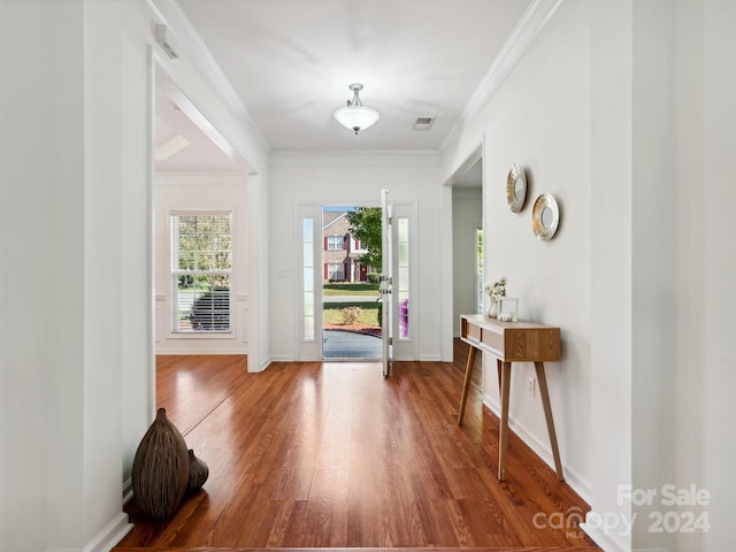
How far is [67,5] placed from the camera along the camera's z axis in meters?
1.74

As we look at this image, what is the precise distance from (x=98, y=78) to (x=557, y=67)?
7.90 feet

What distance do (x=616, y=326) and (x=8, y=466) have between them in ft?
7.92

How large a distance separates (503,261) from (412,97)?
5.85 ft

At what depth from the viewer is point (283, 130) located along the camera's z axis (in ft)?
16.2

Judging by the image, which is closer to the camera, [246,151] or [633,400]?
[633,400]

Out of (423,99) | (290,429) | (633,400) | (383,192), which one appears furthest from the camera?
(383,192)

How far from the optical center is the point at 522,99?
304 centimetres

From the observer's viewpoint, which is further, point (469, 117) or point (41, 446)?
point (469, 117)

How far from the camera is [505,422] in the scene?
2.39 metres

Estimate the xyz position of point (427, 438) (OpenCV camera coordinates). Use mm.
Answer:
(415, 1140, 3025)

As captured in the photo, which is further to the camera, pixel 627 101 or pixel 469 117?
pixel 469 117

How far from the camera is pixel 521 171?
3.01m

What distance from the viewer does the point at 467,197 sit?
8047mm

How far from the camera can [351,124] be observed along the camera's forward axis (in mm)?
3834

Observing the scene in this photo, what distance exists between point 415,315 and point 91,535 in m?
4.51

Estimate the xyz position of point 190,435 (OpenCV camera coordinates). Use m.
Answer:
(-1.28, 1.15, 3.12)

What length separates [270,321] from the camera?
19.0ft

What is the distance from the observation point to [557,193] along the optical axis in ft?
8.43

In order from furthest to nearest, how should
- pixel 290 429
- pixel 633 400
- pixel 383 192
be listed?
pixel 383 192, pixel 290 429, pixel 633 400

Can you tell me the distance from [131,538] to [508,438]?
2.34m

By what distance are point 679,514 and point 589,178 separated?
1.52 meters

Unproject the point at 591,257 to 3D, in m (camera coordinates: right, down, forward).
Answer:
(1.01, -0.09, 1.95)
